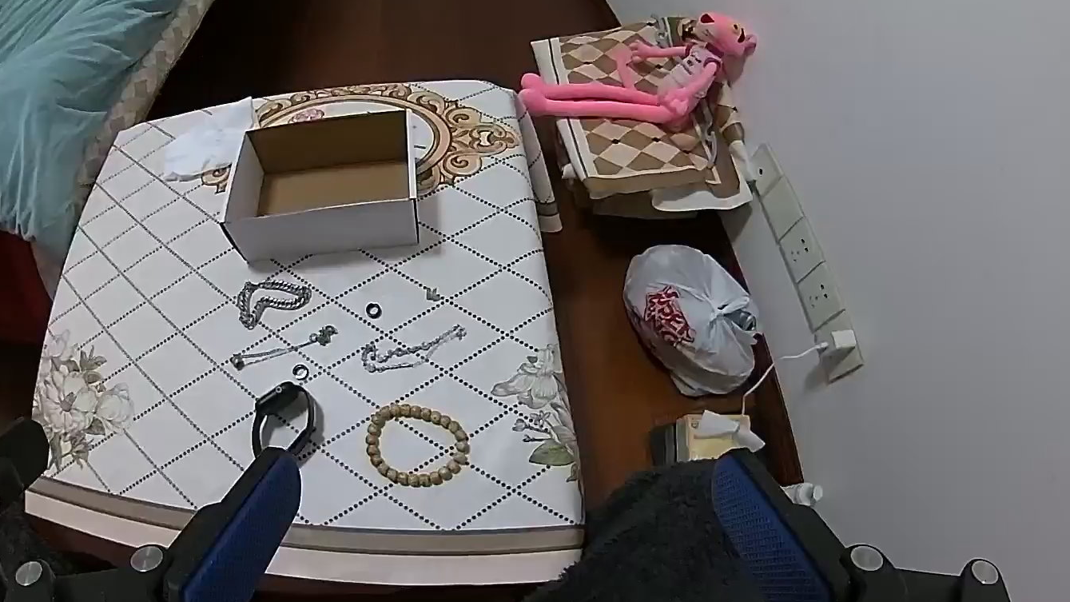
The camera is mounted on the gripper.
* **camera proximity the white plastic bag at (690, 310) vs the box at (334, 184):** box
* **width of the jewelry at (383, 415) (centimetres):** 8.4
